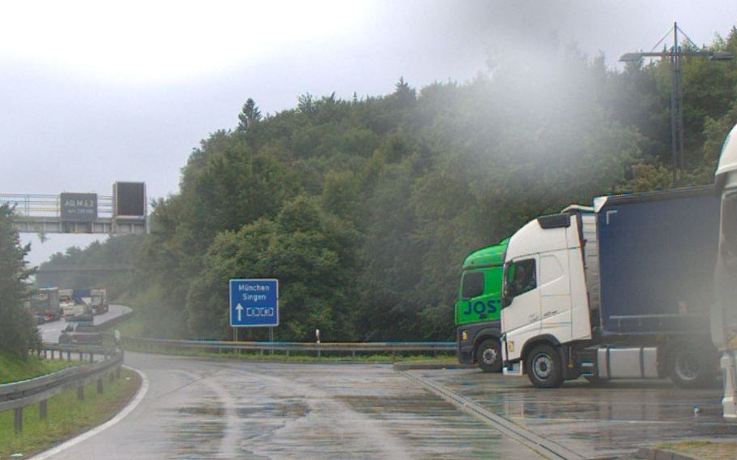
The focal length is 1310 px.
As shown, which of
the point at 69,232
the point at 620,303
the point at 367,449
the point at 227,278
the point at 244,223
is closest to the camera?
the point at 367,449

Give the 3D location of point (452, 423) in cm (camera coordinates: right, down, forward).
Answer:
(129, 286, 2016)

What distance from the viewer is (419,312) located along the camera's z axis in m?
77.8

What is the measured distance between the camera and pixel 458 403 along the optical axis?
25686 mm

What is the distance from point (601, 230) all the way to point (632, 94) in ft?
133

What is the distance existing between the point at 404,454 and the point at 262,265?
55.7 meters

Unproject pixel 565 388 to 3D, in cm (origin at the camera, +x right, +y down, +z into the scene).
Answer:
(446, 343, 2983)

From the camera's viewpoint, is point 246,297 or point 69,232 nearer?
point 69,232

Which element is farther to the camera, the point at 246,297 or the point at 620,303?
the point at 246,297

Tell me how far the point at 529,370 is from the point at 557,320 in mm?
1624

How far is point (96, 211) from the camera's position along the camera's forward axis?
2439 inches

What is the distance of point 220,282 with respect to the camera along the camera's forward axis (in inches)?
2812

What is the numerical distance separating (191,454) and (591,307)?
16370mm

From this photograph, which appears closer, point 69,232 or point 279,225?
point 69,232

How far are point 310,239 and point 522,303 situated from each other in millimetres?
41226

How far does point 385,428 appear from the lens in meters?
19.3

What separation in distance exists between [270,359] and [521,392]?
3132 cm

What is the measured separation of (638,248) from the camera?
93.5ft

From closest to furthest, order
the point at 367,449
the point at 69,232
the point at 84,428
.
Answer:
the point at 367,449 < the point at 84,428 < the point at 69,232

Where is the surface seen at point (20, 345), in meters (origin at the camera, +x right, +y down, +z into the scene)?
(-10.95, 3.44, 40.83)

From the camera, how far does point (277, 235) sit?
238 feet

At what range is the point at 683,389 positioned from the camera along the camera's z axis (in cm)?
2727

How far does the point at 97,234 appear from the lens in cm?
6272
